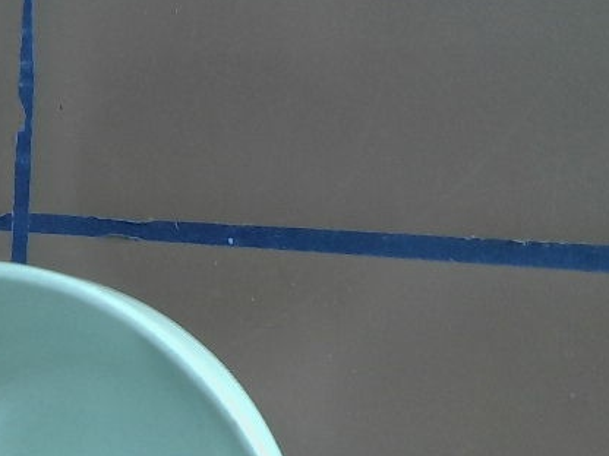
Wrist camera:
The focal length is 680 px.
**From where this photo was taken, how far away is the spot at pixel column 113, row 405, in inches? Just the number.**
7.4

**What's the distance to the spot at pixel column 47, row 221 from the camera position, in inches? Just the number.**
12.6

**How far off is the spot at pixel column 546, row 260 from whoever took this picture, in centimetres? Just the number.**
26.6

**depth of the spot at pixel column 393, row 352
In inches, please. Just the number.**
11.1

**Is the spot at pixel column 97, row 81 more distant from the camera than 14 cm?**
yes

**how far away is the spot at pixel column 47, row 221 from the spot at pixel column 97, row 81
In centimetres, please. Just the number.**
7.3

